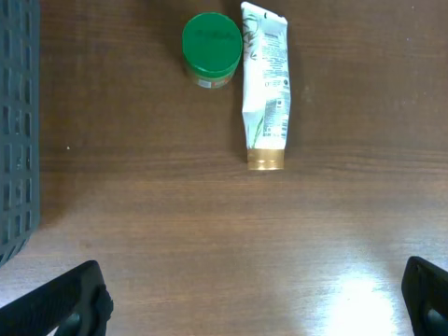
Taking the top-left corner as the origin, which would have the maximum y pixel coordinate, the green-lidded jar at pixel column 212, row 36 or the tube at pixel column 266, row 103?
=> The tube
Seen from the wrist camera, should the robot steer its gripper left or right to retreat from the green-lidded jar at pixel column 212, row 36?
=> Right
